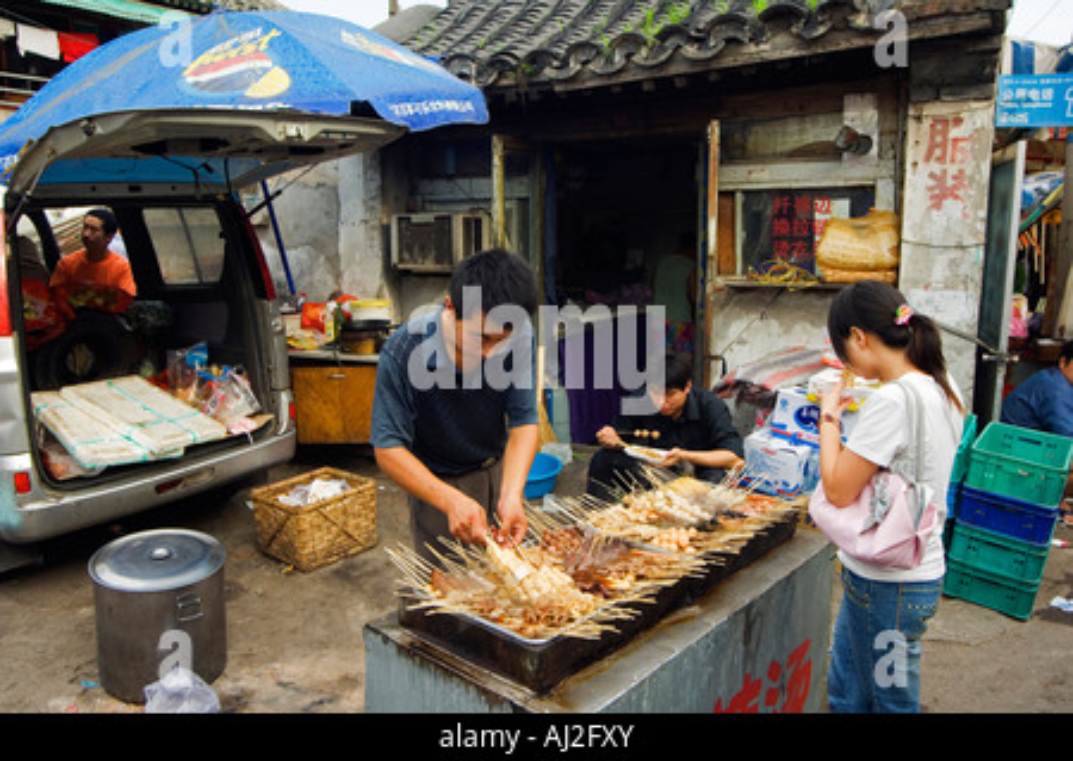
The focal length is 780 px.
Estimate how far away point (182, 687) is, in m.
3.332
